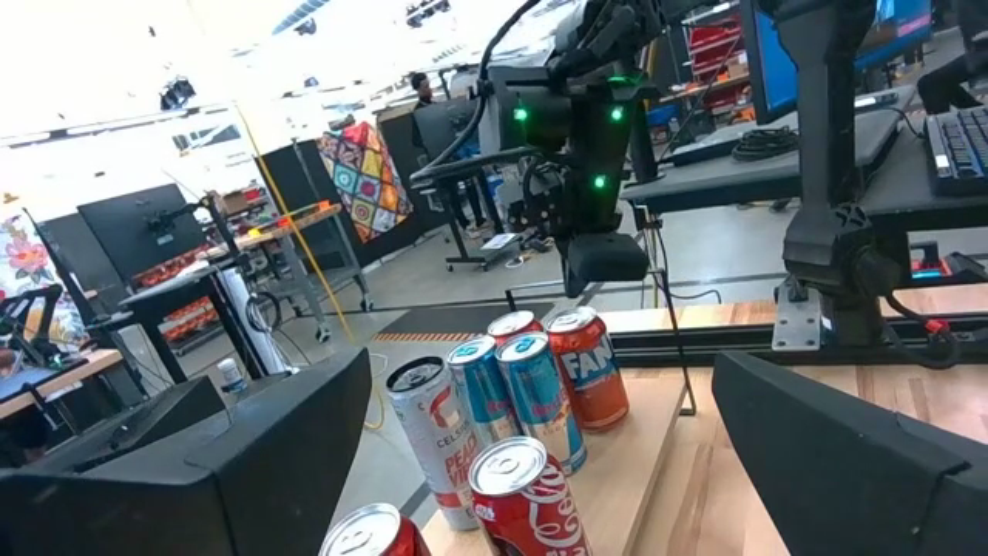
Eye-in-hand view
- From the camera's view, which side of the silver-topped can @ <429, 408> faces away from the orange can @ <578, 331>, left or right, so a sideways reach there won't hit the orange can @ <578, 331>?
- Left
- If the orange can @ <578, 331> started tipping sideways toward the silver-topped can @ <429, 408>, which side of the orange can @ <578, 331>, right or left as the camera sees it, would need a brace?
- Left
- Suppose you skip the red cola can @ <522, 496> except when it is nearer the camera than the orange can @ <578, 331>. Do you skip the red cola can @ <522, 496>?
- No
